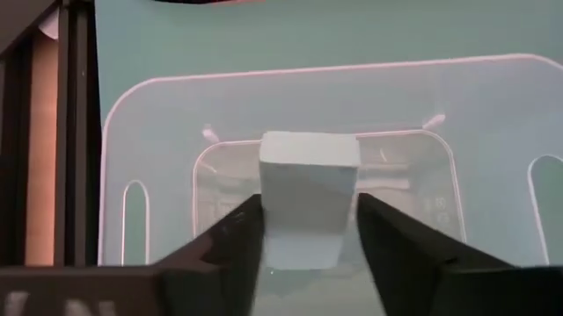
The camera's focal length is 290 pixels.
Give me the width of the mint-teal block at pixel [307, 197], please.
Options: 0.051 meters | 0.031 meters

0.031 meters

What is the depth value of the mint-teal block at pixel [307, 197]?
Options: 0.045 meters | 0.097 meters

0.097 meters

